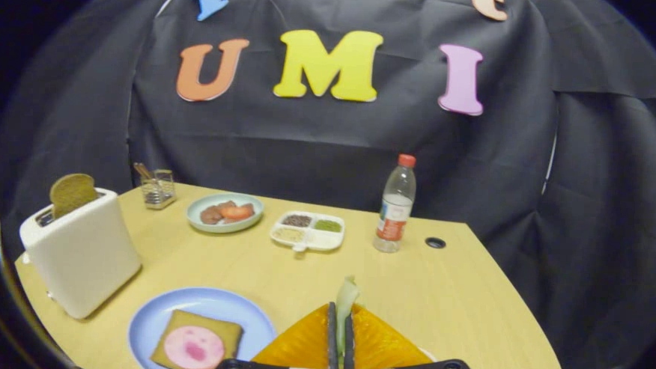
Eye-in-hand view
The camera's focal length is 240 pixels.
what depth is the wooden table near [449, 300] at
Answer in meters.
About 0.334 m from the camera.
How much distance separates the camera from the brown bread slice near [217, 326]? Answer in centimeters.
The camera is 21.9 cm from the brown bread slice near [217, 326].
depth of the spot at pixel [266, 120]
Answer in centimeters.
Depth: 81.0 cm.
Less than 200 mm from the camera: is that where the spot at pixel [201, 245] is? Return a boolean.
false
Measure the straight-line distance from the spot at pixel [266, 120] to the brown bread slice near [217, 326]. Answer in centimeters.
About 74.8 cm, straight-line.
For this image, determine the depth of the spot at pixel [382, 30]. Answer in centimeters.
About 67.7 cm.
